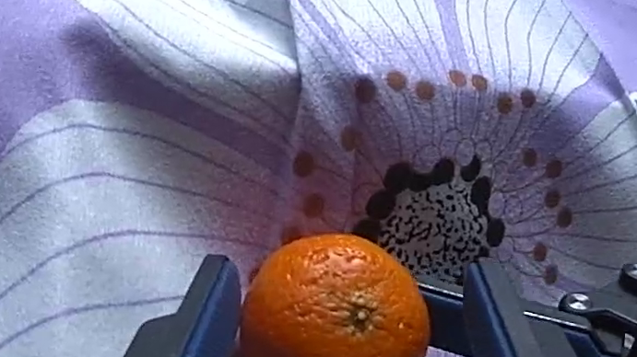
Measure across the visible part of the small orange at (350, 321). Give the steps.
Physical span ≈ 3.9 cm
Edges: (242, 316), (429, 326)
Span in the image = √((429 - 242)² + (326 - 316)²) = 187 px
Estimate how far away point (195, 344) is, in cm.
8.8
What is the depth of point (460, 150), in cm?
15.4
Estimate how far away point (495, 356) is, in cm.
9.1
